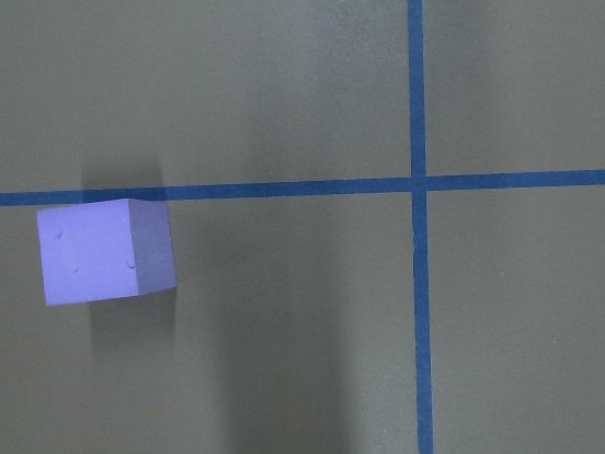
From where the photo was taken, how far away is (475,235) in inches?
13.48

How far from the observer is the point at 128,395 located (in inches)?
14.66

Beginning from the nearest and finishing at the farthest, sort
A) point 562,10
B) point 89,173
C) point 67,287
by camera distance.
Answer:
point 67,287 → point 562,10 → point 89,173

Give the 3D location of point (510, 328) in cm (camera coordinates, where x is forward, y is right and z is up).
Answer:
(33.8, 14.1, -6.9)

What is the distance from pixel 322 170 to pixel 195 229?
0.101 metres

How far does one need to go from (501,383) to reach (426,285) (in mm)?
82

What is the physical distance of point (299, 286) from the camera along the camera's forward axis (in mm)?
357

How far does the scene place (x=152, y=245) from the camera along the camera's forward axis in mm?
339

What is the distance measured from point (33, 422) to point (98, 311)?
9.8 centimetres

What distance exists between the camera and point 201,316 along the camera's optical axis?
0.366 m

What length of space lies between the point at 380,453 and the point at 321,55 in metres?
0.282

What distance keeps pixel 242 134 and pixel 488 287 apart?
20.2 cm

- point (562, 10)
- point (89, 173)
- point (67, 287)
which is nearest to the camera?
point (67, 287)

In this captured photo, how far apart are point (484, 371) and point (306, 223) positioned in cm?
15.9

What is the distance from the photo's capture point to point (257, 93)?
364 millimetres

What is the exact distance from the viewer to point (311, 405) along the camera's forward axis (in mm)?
355

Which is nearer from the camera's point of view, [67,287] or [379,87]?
[67,287]

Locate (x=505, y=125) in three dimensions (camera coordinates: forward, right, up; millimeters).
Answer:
(341, 138, 69)

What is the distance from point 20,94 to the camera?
387 mm

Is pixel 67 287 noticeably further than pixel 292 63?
No

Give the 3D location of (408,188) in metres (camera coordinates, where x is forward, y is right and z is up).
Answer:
(0.349, 0.073, 0.027)

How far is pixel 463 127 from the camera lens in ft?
1.130

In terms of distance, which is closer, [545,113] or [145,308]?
[545,113]
